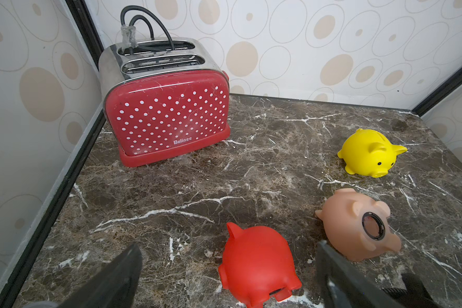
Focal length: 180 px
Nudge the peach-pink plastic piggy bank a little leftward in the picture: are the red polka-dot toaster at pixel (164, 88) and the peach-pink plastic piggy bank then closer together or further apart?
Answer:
Closer together.
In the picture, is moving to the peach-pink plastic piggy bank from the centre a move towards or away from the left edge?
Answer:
Away from.
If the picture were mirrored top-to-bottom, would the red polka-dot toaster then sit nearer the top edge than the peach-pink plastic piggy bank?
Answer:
No.
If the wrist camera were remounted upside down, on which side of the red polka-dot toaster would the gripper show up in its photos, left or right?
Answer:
Left.
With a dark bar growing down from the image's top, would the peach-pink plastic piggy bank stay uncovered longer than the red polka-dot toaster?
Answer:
Yes.
